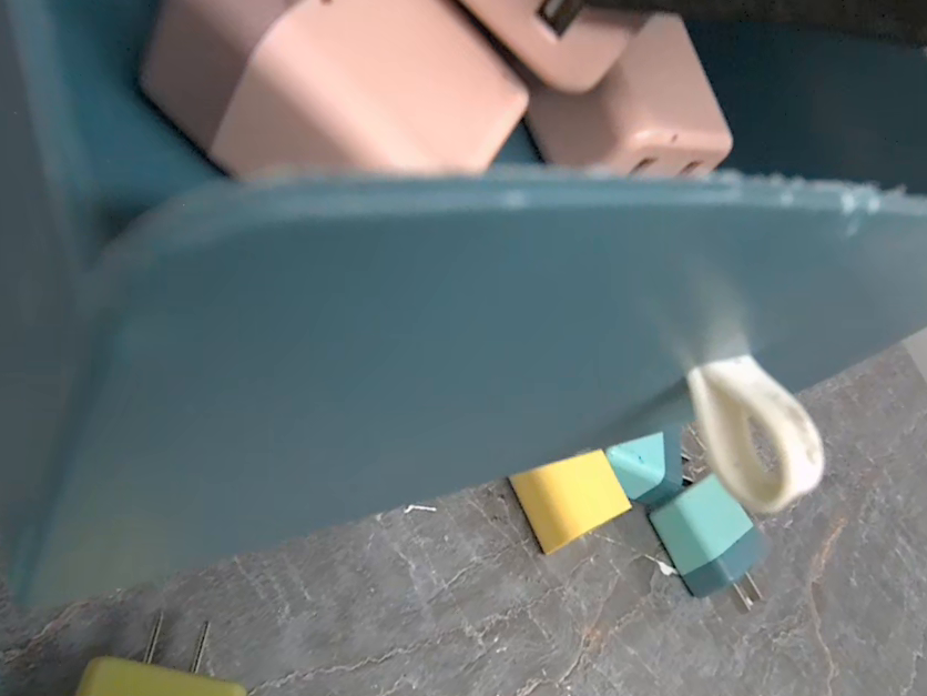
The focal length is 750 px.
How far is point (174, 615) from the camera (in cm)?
22.7
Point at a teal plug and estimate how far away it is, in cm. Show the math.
Location: (711, 535)
Edges: (678, 573), (752, 524)
Size in pixels = sqrt((752 - 678)**2 + (573 - 524)**2) = 89 px
Real size ~ 4.3 cm
Distance = focal length * real size / size in pixels = 750 * 4.3 / 89 = 36.2 cm
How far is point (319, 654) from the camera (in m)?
0.247
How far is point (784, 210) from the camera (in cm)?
6.7
